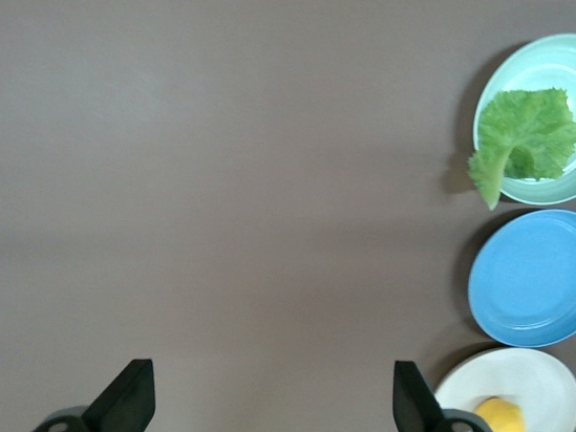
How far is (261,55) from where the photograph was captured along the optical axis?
48.1cm

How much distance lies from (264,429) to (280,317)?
0.189 metres

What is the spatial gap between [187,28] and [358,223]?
1.018 feet

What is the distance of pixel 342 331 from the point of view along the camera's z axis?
56.6 cm

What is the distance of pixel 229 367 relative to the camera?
0.575 meters

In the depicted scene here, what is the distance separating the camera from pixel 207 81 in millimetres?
486

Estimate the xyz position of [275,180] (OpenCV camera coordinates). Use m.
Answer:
(-0.016, -0.044, 0.514)

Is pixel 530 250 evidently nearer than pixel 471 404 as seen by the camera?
Yes

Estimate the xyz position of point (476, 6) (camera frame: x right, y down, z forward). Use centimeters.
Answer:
(22.1, -24.5, 47.4)

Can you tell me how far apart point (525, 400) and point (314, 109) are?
1.744 feet

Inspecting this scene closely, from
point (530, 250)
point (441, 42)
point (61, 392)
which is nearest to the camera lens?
point (441, 42)

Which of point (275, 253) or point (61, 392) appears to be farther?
point (61, 392)

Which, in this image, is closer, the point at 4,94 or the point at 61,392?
the point at 4,94

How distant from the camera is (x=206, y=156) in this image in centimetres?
50.5

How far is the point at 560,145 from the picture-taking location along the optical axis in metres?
0.490

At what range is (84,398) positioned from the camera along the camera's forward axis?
582 mm

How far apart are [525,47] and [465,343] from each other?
0.395m

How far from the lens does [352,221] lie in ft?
1.735

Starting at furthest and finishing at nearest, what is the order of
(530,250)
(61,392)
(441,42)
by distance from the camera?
(61,392)
(530,250)
(441,42)

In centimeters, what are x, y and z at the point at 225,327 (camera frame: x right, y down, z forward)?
(-8.7, 15.5, 56.0)

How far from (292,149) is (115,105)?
215 mm

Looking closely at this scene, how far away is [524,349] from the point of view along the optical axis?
561 millimetres

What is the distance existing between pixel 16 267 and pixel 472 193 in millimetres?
604
